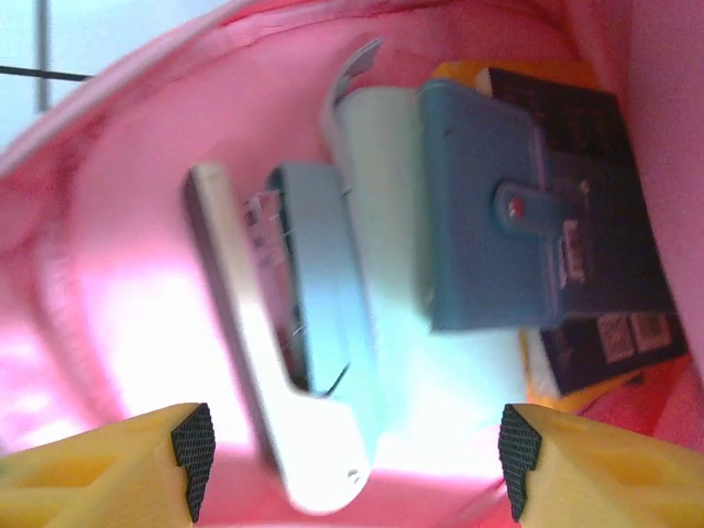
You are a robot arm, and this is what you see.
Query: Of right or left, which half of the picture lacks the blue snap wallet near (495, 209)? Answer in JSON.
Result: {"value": "left"}
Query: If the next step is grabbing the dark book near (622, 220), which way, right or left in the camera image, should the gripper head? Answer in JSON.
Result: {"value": "right"}
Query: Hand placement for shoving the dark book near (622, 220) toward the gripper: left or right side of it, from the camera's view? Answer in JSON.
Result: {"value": "right"}
